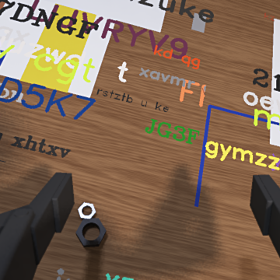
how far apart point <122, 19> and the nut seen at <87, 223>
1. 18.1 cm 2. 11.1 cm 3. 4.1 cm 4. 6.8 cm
1.
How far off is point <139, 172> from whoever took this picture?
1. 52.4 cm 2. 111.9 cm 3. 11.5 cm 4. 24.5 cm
4.
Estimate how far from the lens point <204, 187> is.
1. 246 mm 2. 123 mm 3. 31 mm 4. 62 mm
1.
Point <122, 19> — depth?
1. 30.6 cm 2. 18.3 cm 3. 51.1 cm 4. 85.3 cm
1.
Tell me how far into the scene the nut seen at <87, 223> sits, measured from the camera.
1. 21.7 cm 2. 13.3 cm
1.
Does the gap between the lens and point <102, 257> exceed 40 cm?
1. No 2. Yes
1.
